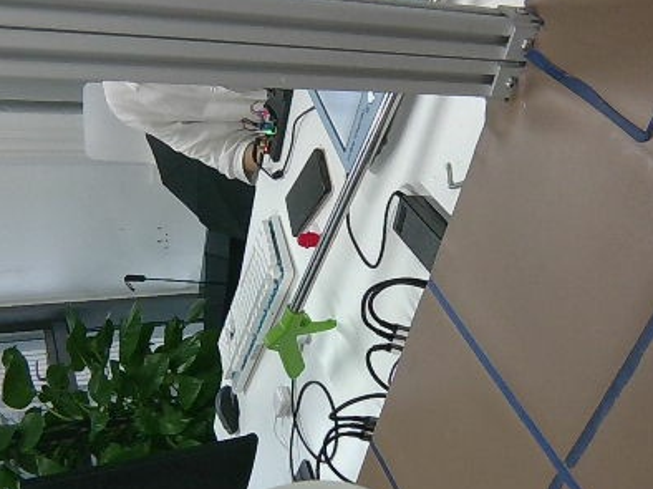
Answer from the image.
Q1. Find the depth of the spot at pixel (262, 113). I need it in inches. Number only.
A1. 51.4

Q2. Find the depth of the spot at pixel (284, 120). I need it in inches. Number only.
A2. 49.7

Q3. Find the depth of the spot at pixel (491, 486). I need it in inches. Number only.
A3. 26.1

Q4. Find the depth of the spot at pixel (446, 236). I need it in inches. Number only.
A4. 27.8

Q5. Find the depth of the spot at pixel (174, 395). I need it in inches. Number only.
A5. 115.7

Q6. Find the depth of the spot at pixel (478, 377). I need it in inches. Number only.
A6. 26.5

